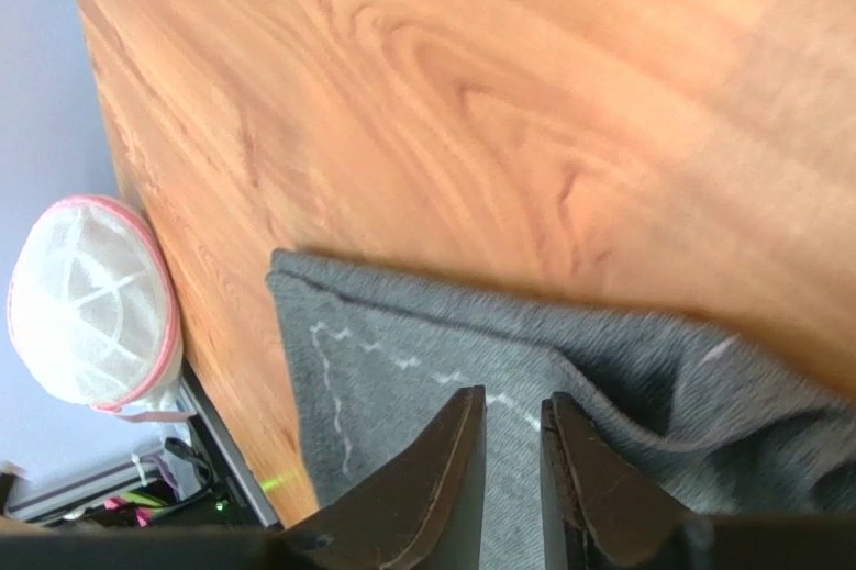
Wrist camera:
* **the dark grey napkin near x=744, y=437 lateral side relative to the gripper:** right
